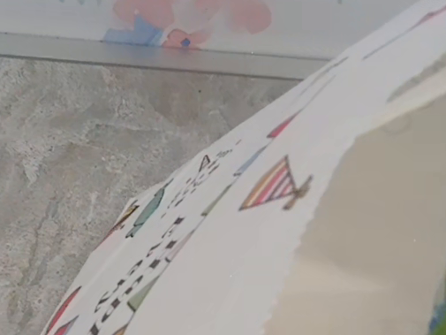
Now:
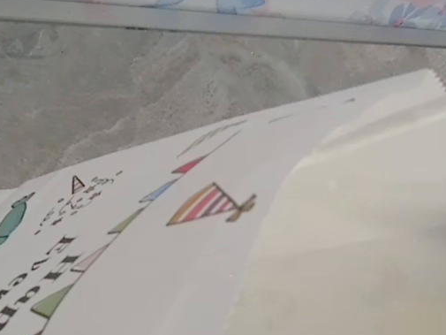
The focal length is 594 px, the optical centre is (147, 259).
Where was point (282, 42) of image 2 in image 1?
out of view
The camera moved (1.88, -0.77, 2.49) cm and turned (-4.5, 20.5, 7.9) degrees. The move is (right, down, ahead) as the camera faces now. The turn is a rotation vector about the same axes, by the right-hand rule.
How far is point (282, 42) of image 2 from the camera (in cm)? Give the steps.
In image 1: out of view, so can't triangulate
Depth by eye ≈ 57.2 cm
